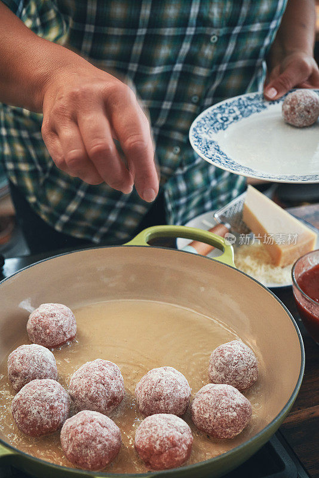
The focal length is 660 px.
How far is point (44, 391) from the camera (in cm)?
61.4
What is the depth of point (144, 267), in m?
0.78
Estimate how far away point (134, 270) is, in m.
0.78
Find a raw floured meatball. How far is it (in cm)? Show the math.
Position in the image: (90, 440)
Edge pixels: (63, 425), (116, 454)
Size in pixels = √((116 − 63)² + (454 − 425)²) = 60 px
Real size ≈ 5.4 cm
Distance = focal length × real size / size in pixels = 660 × 5.4 / 60 = 59.4 cm
